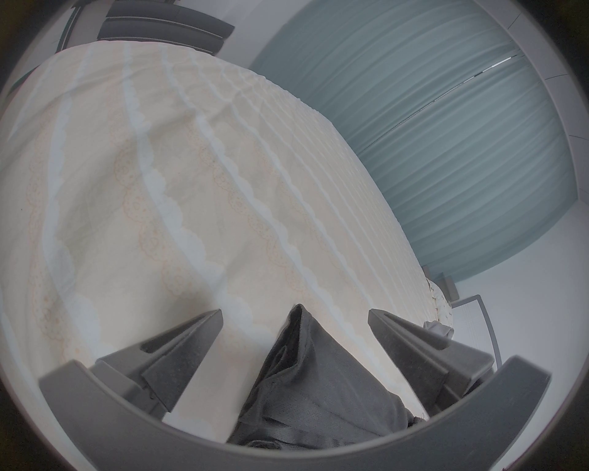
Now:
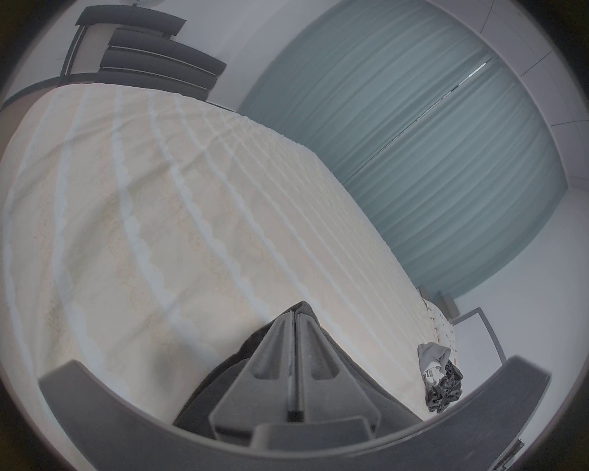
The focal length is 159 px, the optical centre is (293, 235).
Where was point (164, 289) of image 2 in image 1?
[206, 260]
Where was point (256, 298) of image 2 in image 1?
[304, 268]
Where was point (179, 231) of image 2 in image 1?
[216, 188]
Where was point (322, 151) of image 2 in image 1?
[337, 119]
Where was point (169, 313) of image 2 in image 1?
[216, 292]
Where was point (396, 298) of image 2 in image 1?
[408, 275]
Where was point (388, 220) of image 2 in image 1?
[400, 196]
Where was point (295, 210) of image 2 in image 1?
[325, 176]
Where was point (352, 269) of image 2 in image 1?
[375, 241]
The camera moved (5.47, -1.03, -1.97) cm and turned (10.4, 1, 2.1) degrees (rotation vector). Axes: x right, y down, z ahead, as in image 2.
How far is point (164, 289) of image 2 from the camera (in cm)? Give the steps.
Same point in image 1: (206, 260)
Lens distortion: too large to triangulate
Estimated depth ≈ 11.4 cm
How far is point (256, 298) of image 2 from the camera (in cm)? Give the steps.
Same point in image 1: (304, 268)
Lens distortion: small
With the camera's turn undone = (304, 268) rotated by (-10.4, -1, -2.1) degrees = (304, 299)
Disparity in x = 304 - 256 = 48 px
Pixels from centre = 304 - 293 = 11 px
Depth = (focal length * move right - pixels from centre * move ahead) / disparity = (159 * 5.47 - 11 * (-1.97)) / 48 = (869.73 - (-21.67)) / 48 = 891.4 / 48 = 18.6 cm
